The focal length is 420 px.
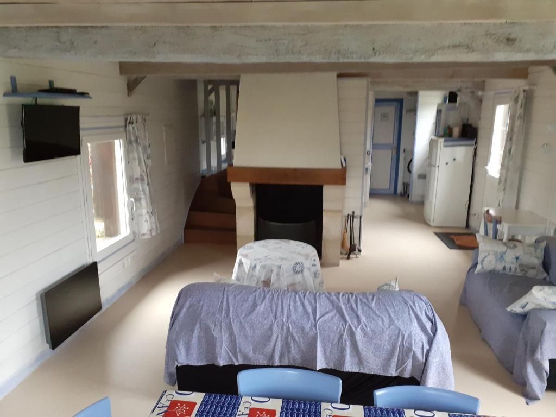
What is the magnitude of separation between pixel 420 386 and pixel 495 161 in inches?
213

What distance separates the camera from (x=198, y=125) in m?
6.92

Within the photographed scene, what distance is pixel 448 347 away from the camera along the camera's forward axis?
2.50m

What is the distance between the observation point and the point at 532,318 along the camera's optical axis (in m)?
2.94

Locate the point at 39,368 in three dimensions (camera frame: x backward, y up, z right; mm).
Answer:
(-3229, -1222, -1818)

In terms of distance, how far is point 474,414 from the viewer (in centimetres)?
175

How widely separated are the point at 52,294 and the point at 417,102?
749 cm

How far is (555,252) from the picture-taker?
11.9ft

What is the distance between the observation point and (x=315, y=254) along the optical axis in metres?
3.90

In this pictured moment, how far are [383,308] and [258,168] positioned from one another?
114 inches

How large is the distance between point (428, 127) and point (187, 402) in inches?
315

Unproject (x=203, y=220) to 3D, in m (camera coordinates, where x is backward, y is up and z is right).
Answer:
(-6.50, -0.19, -1.14)

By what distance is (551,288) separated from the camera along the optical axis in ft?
9.81

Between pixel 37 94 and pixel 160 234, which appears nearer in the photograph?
pixel 37 94

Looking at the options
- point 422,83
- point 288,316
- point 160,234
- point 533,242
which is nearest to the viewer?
point 288,316

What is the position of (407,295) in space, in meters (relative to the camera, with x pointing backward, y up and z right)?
(-2.59, -0.53, 0.79)

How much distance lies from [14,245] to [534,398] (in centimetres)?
374

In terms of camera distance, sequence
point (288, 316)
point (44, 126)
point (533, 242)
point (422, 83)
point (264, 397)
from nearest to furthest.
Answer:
point (264, 397)
point (288, 316)
point (44, 126)
point (533, 242)
point (422, 83)

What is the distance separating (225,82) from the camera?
22.1ft

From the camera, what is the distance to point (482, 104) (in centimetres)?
684

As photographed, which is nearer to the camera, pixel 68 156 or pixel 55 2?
pixel 55 2

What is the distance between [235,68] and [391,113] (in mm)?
5711

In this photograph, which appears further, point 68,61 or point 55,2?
point 68,61
